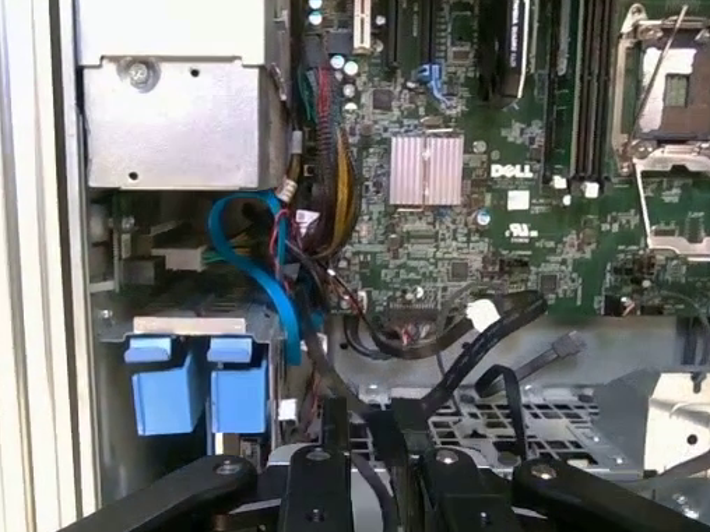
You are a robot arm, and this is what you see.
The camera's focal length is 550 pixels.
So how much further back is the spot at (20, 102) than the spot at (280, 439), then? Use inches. 3 in.
